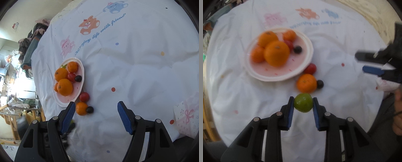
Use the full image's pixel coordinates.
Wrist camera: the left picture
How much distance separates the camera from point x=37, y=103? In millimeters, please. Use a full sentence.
The estimated depth of point x=37, y=103 from the camera is 1531 millimeters.
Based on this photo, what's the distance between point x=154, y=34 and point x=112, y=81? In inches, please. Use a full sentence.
Measured point to point, point x=154, y=34 and point x=112, y=81 are 7.2 inches apart.
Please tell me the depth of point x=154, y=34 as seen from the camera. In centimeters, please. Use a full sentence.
In camera coordinates, point x=154, y=34 has a depth of 13.2 centimeters.
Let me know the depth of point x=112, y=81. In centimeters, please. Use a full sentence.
From where the picture was taken, point x=112, y=81 is about 19.3 centimeters away.
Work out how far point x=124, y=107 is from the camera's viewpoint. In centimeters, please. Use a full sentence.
From the lens, point x=124, y=107 is about 9.6 centimeters away.
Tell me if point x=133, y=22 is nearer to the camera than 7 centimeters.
no
